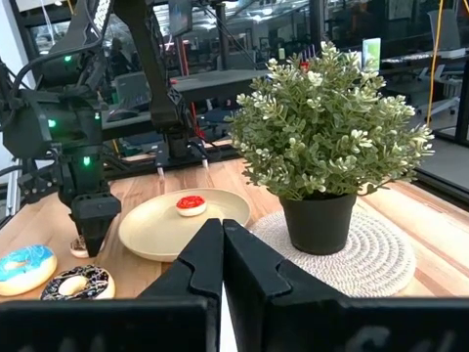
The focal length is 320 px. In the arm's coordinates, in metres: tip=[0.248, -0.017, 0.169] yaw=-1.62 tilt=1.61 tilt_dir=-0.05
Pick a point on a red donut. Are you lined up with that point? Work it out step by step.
Red donut: at (191, 204)
Where the gripper would land if lowered straight down: below the picture
Error right in the picture ≈ -0.043 m
Error up in the picture ≈ 0.386 m
Picture right, in the arm's axes = (cos(yaw), sin(yaw)) = (cos(-1.62), sin(-1.62)) = (-0.049, -0.999)
Picture up, in the arm's axes = (-sin(yaw), cos(yaw)) = (0.999, -0.049)
Move = error right · picture right + error up · picture up = -0.043 · (-0.049, -0.999) + 0.386 · (0.999, -0.049) = (0.388, 0.024) m
Target = tip + move = (0.248, -0.017) + (0.388, 0.024) = (0.636, 0.007) m
Length of the move = √(0.388² + 0.024²) = 0.389 m
Lined up (within 0.02 m)? 0.389 ≥ 0.02, so no
